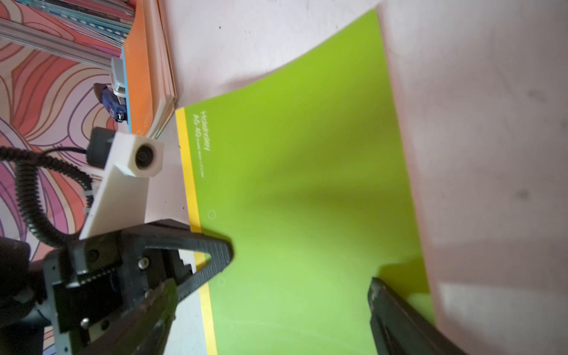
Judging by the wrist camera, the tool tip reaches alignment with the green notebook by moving up.
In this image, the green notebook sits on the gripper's right.
